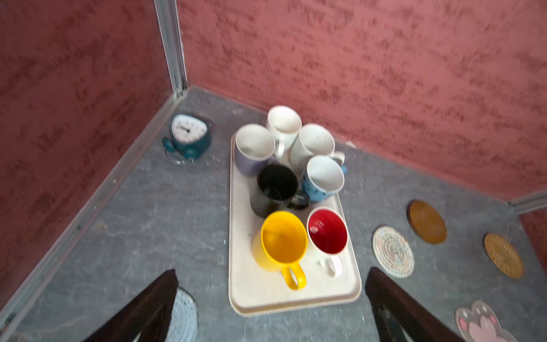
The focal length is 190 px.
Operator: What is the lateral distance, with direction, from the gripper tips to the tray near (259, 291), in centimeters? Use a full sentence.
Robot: Centering the tool tip on the tray near (259, 291) calls for a sideways translation of 2.0 cm left.
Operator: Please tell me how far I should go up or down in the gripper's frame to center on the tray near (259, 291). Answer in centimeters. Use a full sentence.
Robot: The up/down move of the end effector in its own frame that lines it up with the tray near (259, 291) is 26.0 cm down.
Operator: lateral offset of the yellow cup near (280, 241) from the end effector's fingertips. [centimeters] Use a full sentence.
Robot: The lateral shift required before the jaws line up with the yellow cup near (280, 241) is 2.2 cm right.
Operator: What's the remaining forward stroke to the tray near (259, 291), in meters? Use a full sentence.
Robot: Along where the gripper points, the separation between its tips and the tray near (259, 291) is 0.163 m.
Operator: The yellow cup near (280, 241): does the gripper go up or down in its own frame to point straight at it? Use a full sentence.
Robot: In the gripper's frame, pointing straight at the yellow cup near (280, 241) requires the gripper to move down.
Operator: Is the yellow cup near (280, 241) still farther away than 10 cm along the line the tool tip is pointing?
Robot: Yes
